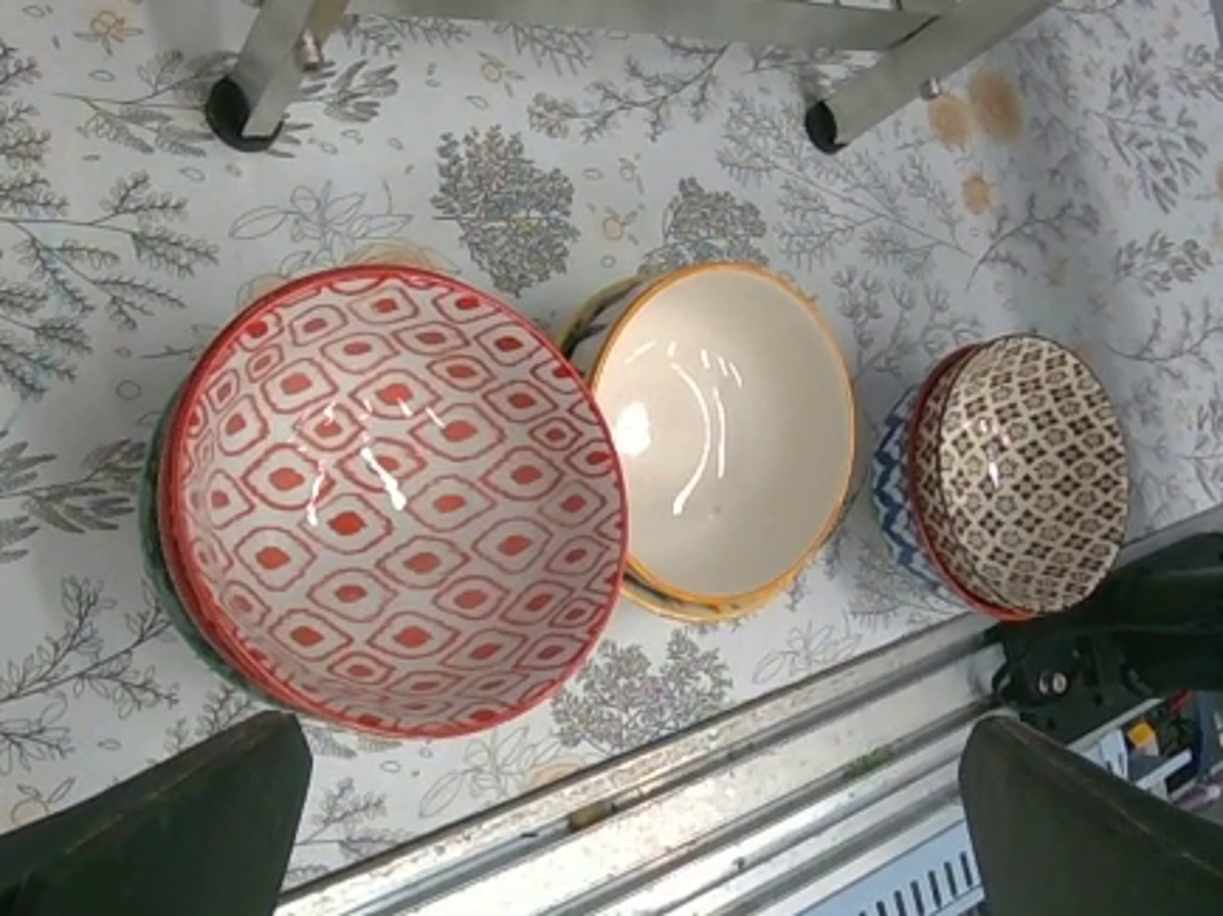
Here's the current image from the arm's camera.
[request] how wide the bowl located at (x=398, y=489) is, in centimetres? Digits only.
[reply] 11.8
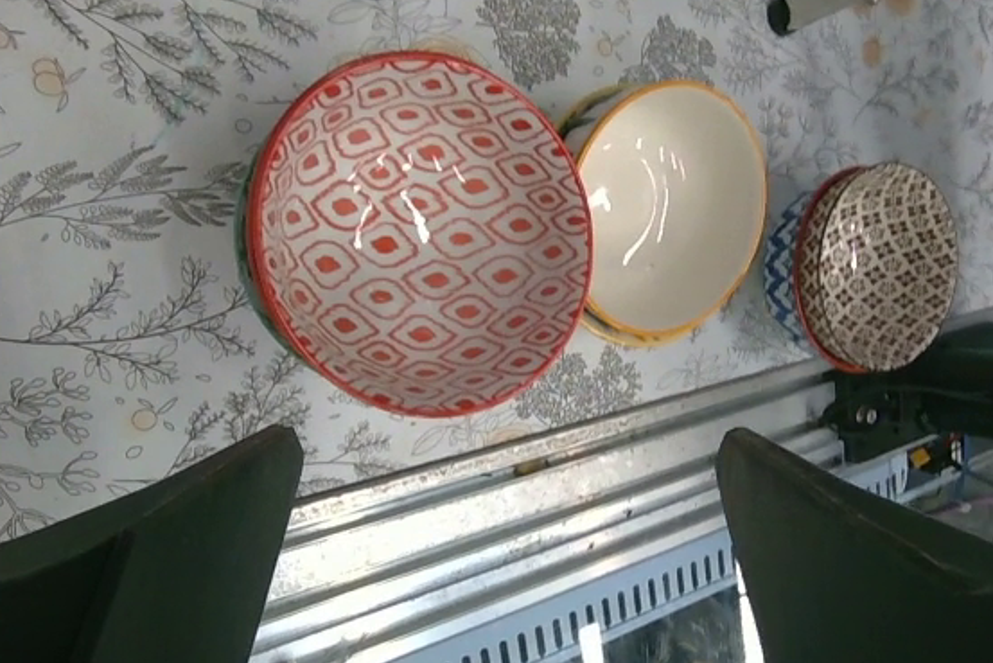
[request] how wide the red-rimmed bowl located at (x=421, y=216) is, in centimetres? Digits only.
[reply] 11.7
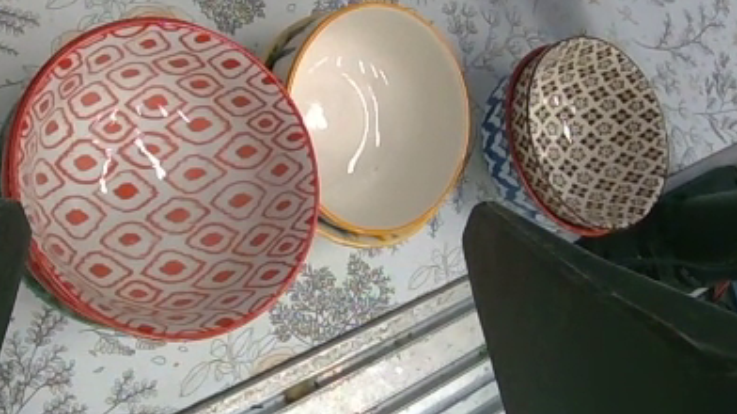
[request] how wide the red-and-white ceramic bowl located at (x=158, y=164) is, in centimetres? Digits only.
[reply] 11.8
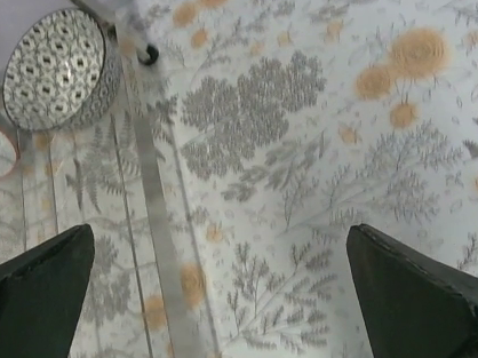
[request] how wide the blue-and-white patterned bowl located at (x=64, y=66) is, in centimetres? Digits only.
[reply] 10.6
